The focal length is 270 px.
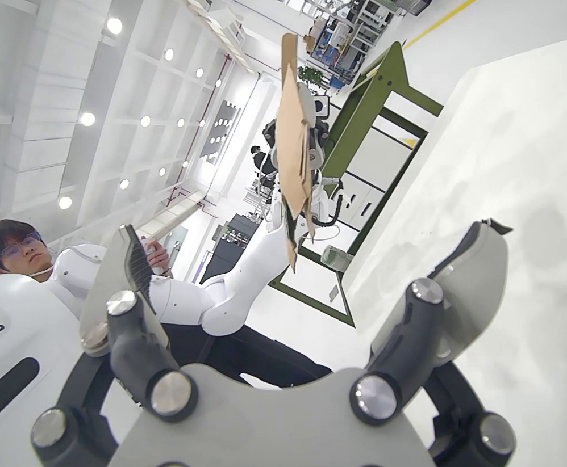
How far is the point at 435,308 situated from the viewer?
0.236 feet

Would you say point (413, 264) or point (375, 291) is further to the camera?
point (375, 291)

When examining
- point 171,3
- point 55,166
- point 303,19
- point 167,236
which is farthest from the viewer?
point 167,236

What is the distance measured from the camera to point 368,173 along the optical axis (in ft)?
5.965

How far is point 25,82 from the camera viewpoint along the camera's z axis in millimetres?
2974

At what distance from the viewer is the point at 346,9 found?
5074mm

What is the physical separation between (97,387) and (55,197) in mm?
5264

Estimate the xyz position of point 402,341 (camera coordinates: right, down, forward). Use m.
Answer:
(0.029, 0.027, 0.068)

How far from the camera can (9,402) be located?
25.0 cm

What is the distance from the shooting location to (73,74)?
3.317 metres

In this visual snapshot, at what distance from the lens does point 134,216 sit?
5884 millimetres

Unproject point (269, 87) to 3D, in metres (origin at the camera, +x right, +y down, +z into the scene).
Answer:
(-0.374, -3.464, 6.162)

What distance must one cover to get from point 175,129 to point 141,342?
6.968m

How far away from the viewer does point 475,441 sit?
0.066 meters

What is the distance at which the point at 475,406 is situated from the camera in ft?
0.256

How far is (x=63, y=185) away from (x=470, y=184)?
551.4 centimetres

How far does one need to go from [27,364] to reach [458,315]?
39.0 cm

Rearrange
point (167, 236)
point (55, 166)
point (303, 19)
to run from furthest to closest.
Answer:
1. point (167, 236)
2. point (303, 19)
3. point (55, 166)

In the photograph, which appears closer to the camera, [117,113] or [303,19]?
[117,113]

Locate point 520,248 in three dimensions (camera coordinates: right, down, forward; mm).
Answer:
(276, 19, 306)

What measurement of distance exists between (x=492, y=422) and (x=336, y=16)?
6.847 metres

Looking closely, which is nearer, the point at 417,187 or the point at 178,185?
the point at 417,187

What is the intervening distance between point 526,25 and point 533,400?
2.115 metres
